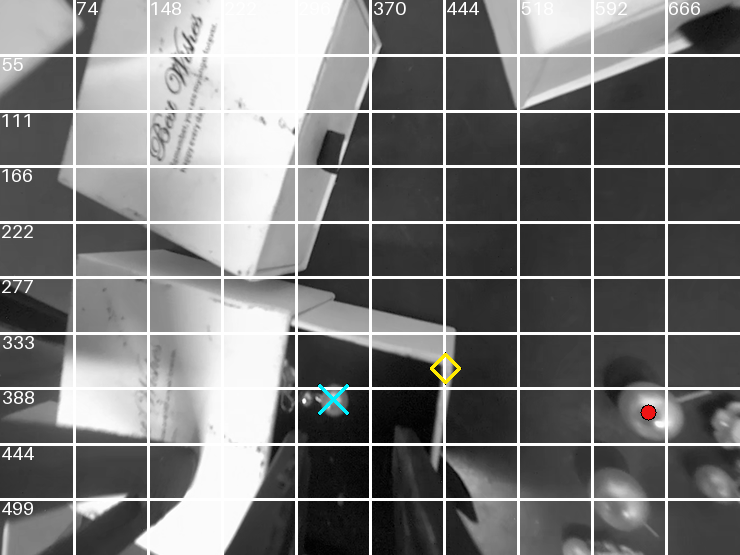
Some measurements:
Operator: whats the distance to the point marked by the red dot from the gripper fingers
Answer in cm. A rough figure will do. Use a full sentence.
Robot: Measured from the fingertips, the point marked by the red dot is 8cm away.
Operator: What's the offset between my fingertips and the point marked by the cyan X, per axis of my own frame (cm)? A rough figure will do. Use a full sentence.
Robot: The move that takes the tool tip to the point marked by the cyan X, in its own frame, is 0cm to the left, 1cm up and 1cm forward.
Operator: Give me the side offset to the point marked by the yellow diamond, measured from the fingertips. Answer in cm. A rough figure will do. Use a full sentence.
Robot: The TCP must translate sideways to align with the point marked by the yellow diamond, by 3cm to the right.
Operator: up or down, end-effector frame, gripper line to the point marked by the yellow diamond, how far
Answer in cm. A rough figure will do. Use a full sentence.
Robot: Seen from the wrist camera, the point marked by the yellow diamond sits off the gripper axis vertically, at 2cm up.
